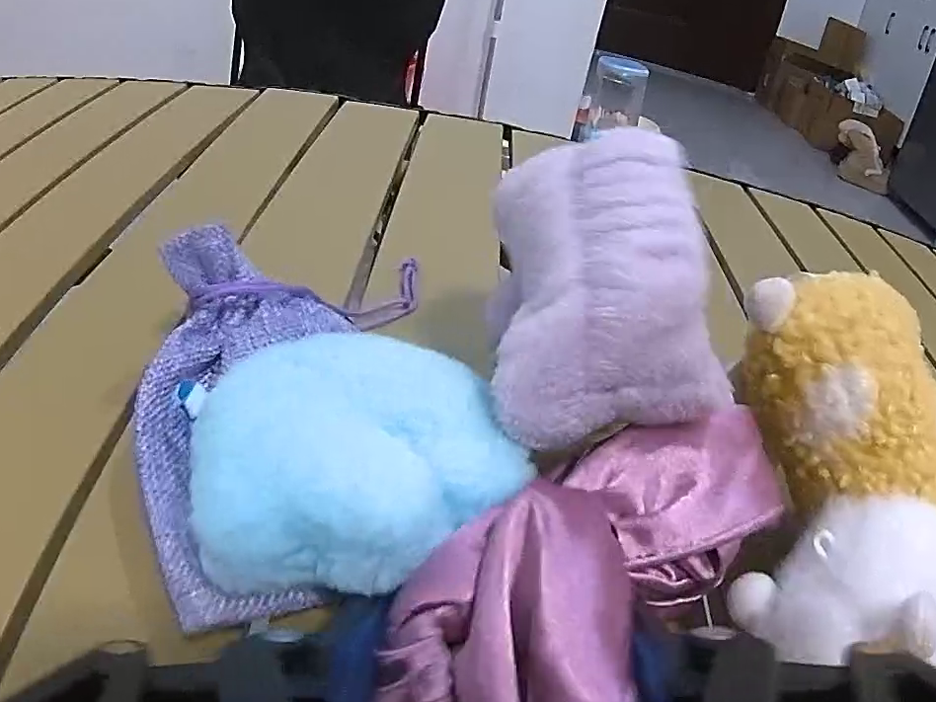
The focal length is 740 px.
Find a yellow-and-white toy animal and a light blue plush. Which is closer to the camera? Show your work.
Yellow-and-white toy animal: at (891, 482), depth: about 17.3 cm
Light blue plush: at (343, 455), depth: about 15.1 cm
Comparison: 15.1 < 17.3
Closer: light blue plush
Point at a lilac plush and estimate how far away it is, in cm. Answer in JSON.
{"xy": [600, 327], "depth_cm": 16.0}
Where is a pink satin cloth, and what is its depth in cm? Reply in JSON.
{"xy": [507, 648], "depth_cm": 12.0}
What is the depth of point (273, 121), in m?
0.428
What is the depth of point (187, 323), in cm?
19.9
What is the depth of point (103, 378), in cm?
21.8
